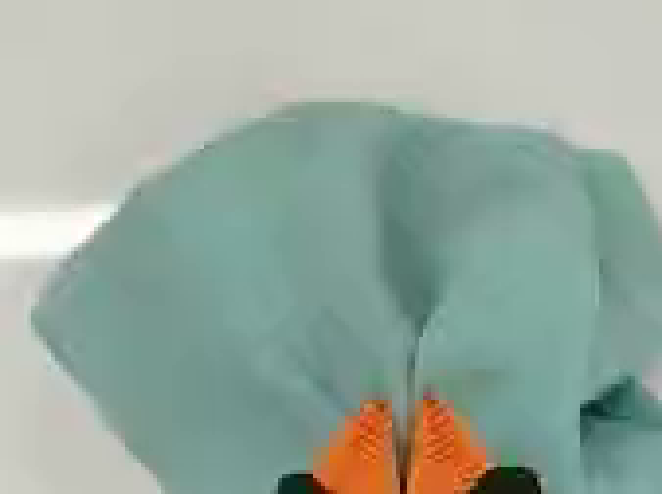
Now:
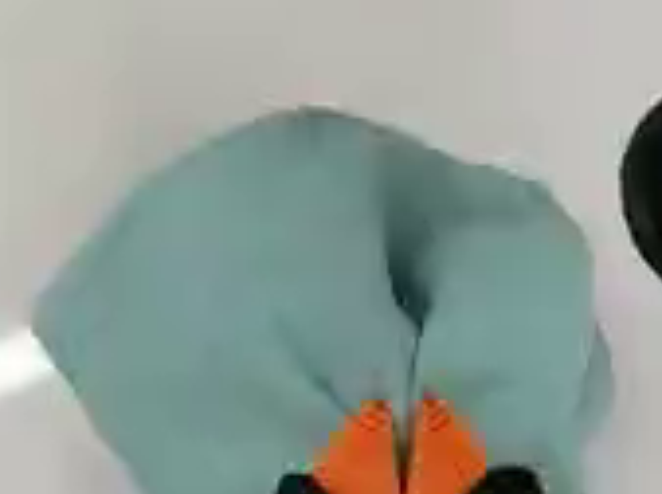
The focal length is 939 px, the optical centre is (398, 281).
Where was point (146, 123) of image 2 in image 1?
out of view
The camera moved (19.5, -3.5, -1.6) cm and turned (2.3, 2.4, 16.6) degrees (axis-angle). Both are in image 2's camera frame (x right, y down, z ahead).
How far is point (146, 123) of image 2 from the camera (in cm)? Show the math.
Match in image 1: out of view, so can't triangulate
Depth: about 34.3 cm
